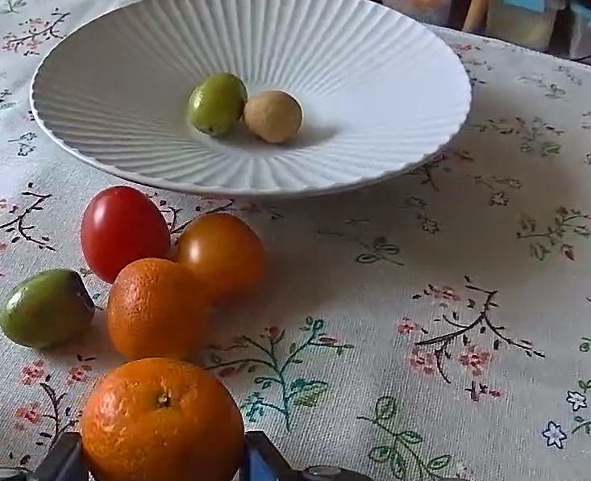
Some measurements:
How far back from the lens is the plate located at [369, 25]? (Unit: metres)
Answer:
Around 0.324 m.
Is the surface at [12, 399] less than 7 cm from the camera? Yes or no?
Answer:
No.
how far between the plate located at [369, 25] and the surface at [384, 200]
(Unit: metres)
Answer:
Around 0.121 m.
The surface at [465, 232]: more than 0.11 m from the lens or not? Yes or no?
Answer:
Yes.
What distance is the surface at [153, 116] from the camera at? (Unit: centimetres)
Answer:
Around 28.3 cm.
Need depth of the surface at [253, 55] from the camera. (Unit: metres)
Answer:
Around 0.328 m.
